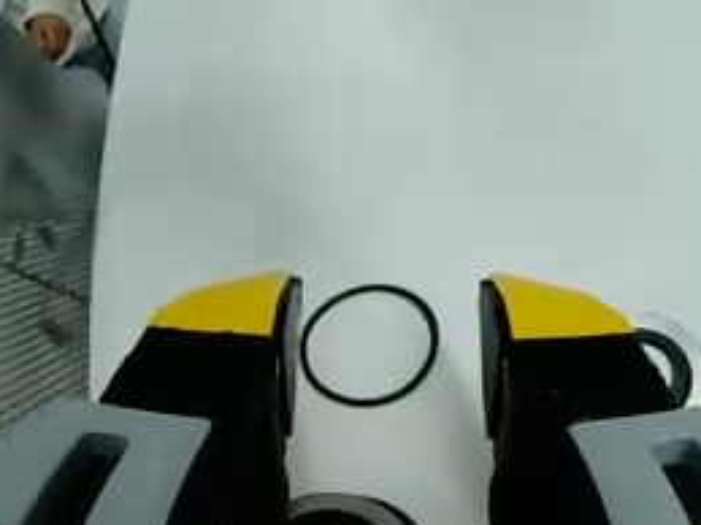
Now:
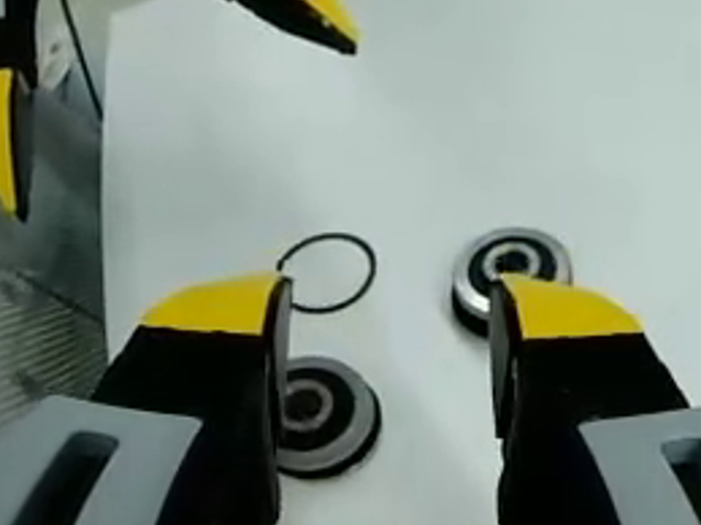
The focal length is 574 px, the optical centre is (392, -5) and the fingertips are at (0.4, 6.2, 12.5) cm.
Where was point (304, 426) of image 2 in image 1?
out of view
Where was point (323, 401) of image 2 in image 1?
out of view
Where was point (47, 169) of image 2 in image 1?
[44, 153]
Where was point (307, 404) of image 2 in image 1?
out of view
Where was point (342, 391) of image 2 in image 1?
out of view
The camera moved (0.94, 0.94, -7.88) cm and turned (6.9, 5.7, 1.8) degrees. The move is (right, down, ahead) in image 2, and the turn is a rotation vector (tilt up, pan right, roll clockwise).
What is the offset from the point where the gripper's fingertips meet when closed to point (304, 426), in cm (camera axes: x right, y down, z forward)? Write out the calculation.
Same point in image 1: out of view, so can't triangulate
Depth ≈ 13.2 cm
Right of the camera ≈ -2.6 cm
Down from the camera ≈ 12.6 cm
Offset = (right, down, depth) − fingertips = (-2.6, 12.6, 13.2) − (0.4, 6.2, 12.5) = (-3.0, 6.4, 0.7) cm
Between the fingers? no
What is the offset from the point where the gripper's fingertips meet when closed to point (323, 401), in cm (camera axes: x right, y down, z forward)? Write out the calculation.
Same point in image 1: out of view, so can't triangulate
Depth ≈ 14.1 cm
Right of the camera ≈ -2.1 cm
Down from the camera ≈ 12.3 cm
Offset = (right, down, depth) − fingertips = (-2.1, 12.3, 14.1) − (0.4, 6.2, 12.5) = (-2.5, 6.1, 1.6) cm
Between the fingers? no
